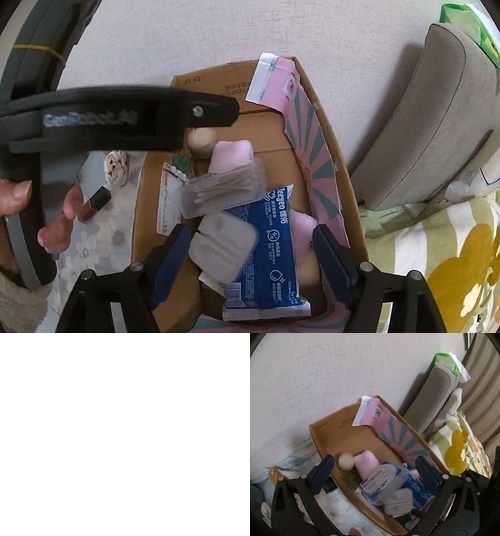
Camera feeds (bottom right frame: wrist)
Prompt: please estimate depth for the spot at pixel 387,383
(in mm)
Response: 243 millimeters

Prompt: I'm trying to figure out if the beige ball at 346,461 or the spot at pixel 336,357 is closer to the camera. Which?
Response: The spot at pixel 336,357

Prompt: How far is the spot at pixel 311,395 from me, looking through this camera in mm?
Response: 145 millimeters

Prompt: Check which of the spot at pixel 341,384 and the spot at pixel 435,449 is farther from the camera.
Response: The spot at pixel 435,449

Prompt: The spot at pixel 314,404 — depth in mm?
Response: 161 millimeters

